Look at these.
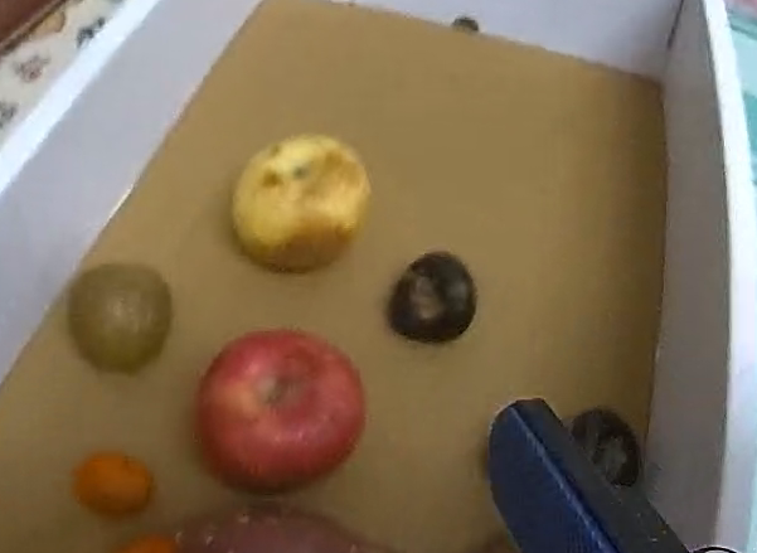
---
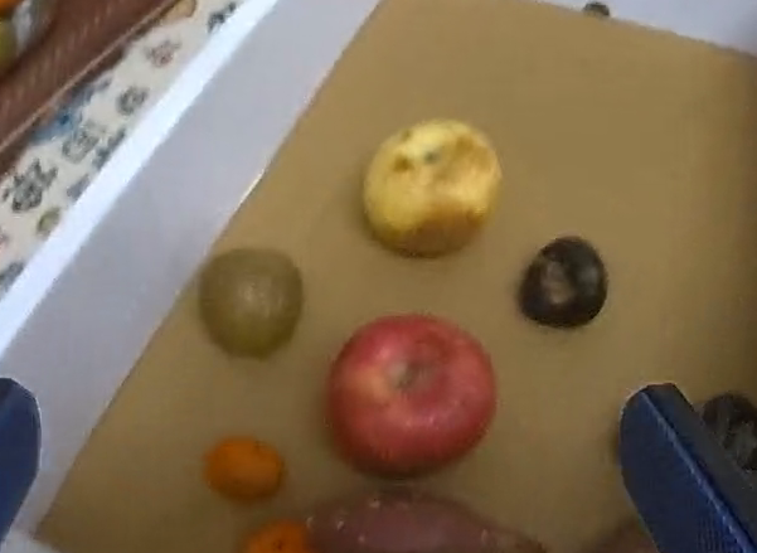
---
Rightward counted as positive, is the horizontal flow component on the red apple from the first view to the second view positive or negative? Positive
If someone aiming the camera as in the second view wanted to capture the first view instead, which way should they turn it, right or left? Right
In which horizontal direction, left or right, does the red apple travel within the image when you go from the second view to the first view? Left
